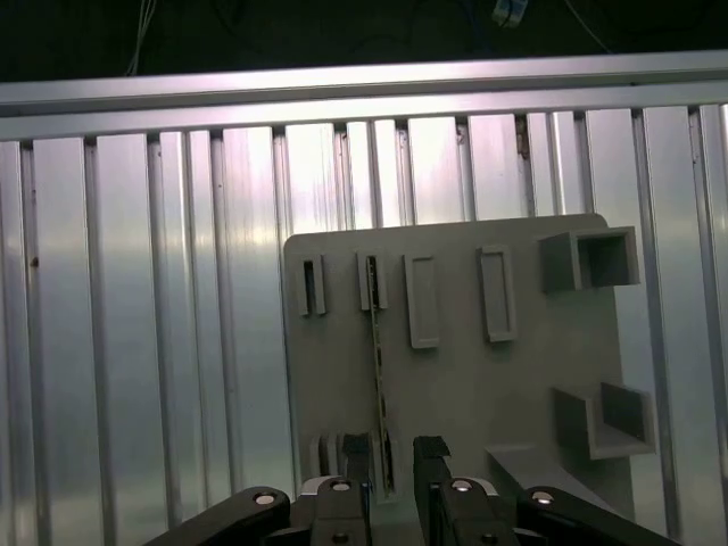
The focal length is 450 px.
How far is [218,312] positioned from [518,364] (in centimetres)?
19.0

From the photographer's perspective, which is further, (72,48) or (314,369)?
(72,48)

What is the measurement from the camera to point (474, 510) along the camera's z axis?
0.333ft

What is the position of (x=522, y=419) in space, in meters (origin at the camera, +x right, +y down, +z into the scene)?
(0.100, 0.087, 0.279)

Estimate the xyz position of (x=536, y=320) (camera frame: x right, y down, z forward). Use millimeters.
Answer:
(109, 25, 281)

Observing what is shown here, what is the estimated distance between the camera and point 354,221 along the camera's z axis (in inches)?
11.33

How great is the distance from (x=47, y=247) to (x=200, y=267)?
9.8 centimetres

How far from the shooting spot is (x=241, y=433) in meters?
0.280

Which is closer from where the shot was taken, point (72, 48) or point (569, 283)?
point (569, 283)

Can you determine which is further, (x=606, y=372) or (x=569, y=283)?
(x=606, y=372)

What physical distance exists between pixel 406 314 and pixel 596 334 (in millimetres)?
122

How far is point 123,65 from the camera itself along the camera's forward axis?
3.613 ft

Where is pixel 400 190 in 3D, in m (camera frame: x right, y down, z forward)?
(0.025, -0.057, 0.290)

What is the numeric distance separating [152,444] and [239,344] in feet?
0.267

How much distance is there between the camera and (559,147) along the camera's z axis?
295 millimetres

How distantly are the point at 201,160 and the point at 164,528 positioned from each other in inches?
9.08

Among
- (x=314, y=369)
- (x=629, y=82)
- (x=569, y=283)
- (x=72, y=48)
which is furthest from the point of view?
(x=72, y=48)

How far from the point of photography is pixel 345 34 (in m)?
1.107

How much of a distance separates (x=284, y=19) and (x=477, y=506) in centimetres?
124.0

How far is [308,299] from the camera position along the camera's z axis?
26.3 cm

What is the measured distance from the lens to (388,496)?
0.832 feet

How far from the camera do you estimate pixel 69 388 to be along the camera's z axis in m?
0.277

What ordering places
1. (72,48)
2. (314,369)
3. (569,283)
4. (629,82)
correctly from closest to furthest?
(569,283)
(314,369)
(629,82)
(72,48)
